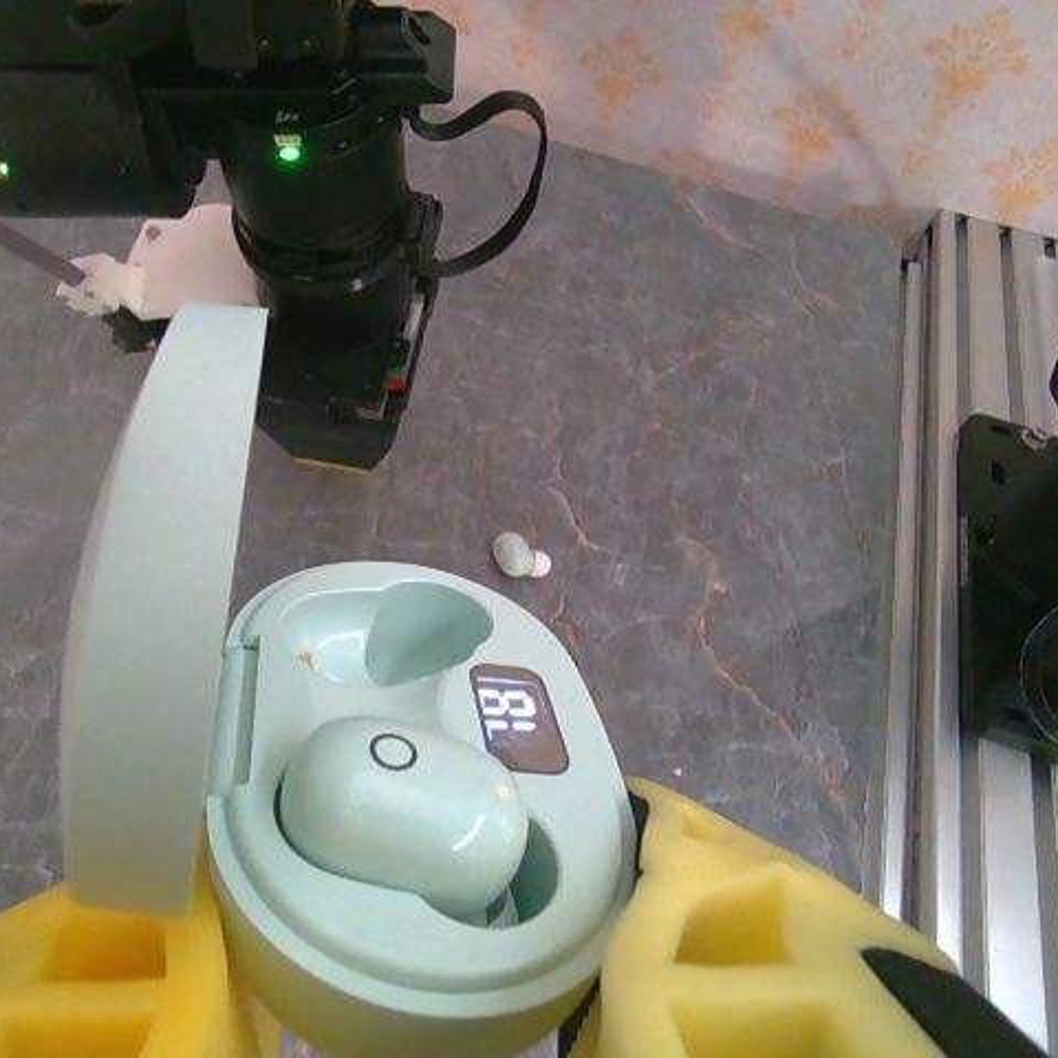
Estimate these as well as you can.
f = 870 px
To drag the empty socket across to the charging case seen at [415, 929], does it go up or down in the image?
(A) down
(B) up
(A)
which direction in depth does the charging case seen at [415, 929] travel to get to the empty socket: farther from the camera or closer to it?
(A) farther
(B) closer
(A)
Is the seated earbud wider than a width of 3 cm?
(A) Yes
(B) No
(B)
is the empty socket closer to the camera than the seated earbud or farther? choose one please
(A) farther
(B) closer
(A)
